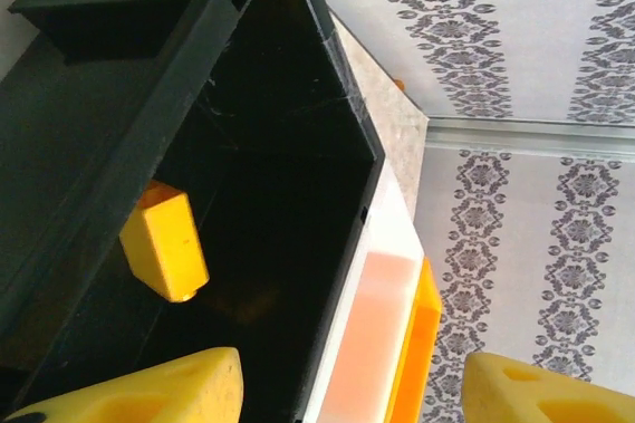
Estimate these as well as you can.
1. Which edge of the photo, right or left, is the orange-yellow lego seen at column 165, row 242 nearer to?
left
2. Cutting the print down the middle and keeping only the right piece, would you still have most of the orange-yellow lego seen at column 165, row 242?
no
